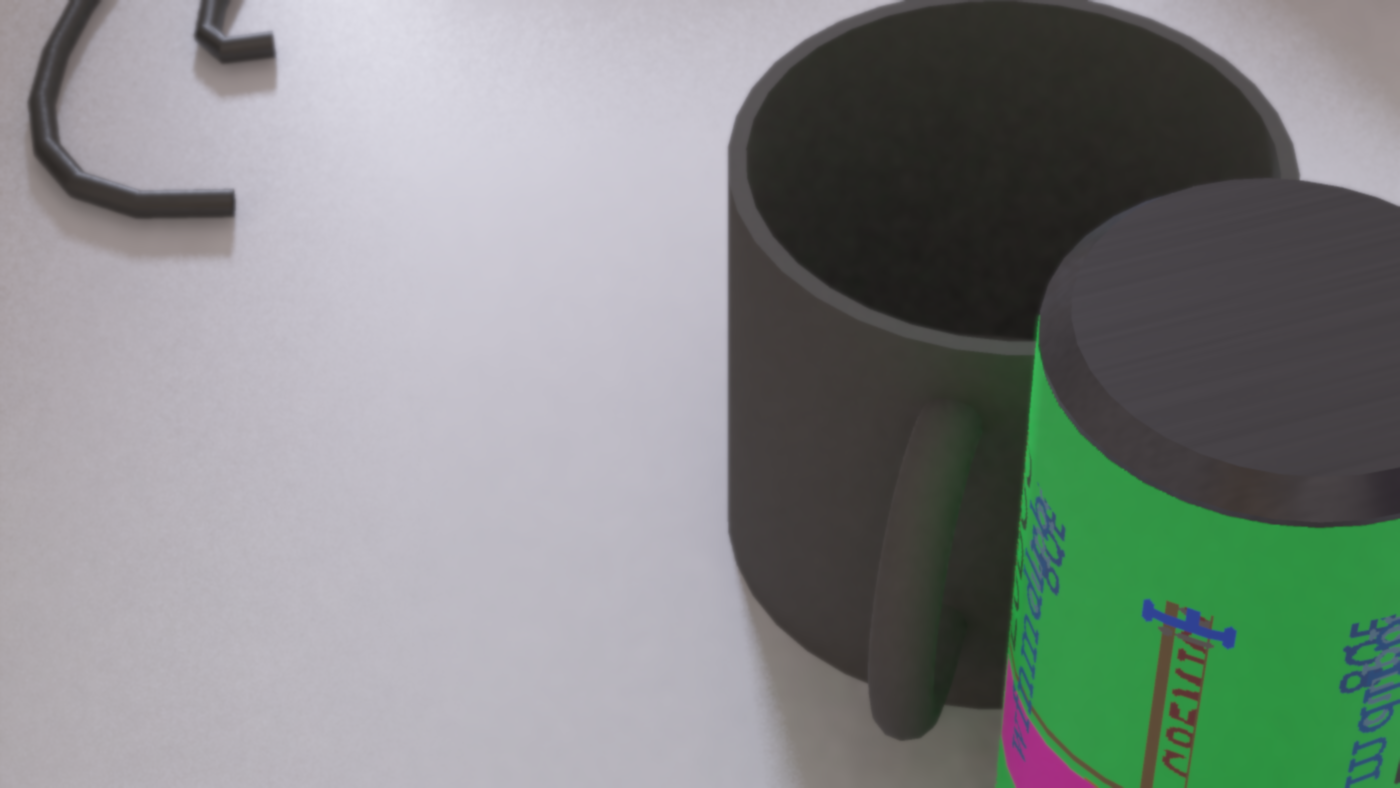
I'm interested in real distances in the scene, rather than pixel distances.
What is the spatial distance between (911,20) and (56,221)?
0.184 m

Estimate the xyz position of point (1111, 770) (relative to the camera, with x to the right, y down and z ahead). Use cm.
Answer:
(5.7, 5.2, 43.9)

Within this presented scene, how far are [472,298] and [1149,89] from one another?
14.0 centimetres

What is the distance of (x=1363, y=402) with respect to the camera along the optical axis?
0.404 m

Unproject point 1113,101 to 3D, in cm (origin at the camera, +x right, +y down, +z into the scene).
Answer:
(7.1, -5.0, 54.2)

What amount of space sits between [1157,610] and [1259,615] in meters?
0.014

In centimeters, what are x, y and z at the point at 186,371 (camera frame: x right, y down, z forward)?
(-9.5, -0.4, 58.8)

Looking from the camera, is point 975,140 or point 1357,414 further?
point 975,140

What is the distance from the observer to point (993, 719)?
1.724ft

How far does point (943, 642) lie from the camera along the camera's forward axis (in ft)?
1.661

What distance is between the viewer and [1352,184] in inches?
24.59

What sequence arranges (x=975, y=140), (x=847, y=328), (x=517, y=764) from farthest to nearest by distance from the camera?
(x=975, y=140) > (x=517, y=764) > (x=847, y=328)

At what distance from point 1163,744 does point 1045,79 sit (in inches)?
6.06

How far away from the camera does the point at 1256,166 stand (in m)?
0.518

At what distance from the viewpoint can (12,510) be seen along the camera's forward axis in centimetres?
56.2

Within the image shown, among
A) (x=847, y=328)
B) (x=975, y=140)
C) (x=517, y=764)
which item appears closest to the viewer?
(x=847, y=328)

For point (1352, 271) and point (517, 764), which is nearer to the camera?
point (1352, 271)

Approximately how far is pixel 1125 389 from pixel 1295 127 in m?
0.246

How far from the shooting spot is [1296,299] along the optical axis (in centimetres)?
41.8

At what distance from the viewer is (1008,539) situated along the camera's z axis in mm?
499

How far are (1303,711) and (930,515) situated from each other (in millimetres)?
69

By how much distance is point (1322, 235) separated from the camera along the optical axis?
1.402 feet
